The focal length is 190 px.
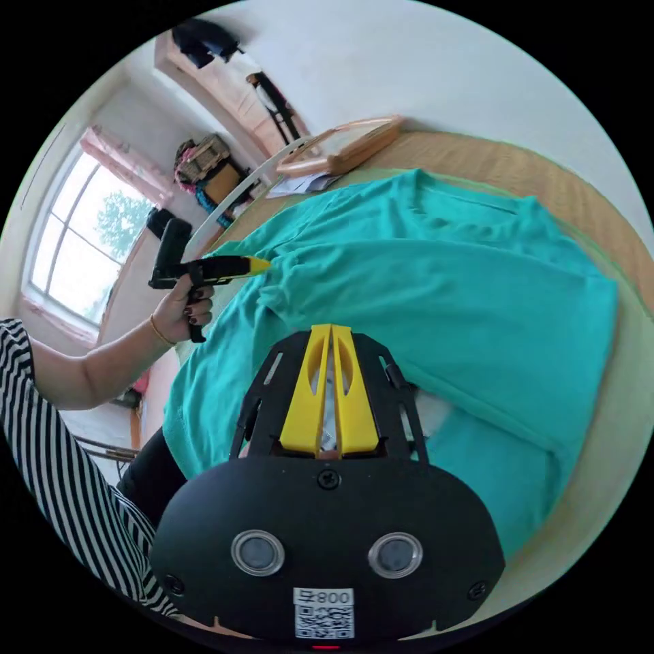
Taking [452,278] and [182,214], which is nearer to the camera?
[452,278]

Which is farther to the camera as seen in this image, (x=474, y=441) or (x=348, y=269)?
(x=348, y=269)

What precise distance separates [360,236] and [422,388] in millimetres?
267

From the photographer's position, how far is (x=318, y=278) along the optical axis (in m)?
0.315

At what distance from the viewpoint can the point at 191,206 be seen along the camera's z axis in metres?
2.130

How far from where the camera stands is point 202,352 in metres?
0.367

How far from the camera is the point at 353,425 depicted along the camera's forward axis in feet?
0.211

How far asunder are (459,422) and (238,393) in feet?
1.040

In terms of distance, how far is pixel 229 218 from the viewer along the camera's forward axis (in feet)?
6.728

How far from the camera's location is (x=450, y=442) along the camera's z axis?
148mm

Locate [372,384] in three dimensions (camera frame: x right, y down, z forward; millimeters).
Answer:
(21, 23, 79)

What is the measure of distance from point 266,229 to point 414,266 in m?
0.418

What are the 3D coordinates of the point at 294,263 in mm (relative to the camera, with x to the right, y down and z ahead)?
(-61, -134, 357)

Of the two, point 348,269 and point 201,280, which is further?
point 348,269

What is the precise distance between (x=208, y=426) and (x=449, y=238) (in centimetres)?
51.0

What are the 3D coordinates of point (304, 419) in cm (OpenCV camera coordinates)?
(-0.8, 3.3, 6.6)

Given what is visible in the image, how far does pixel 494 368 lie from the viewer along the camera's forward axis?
5.99 inches

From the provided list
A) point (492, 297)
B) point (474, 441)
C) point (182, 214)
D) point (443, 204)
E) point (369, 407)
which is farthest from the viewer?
point (182, 214)

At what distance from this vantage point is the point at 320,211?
405 mm

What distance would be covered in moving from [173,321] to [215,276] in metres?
0.098

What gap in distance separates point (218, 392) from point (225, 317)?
0.163m

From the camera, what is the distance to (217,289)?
0.493m

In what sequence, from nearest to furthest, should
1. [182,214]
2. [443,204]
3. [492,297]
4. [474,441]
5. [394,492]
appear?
[394,492], [474,441], [492,297], [443,204], [182,214]
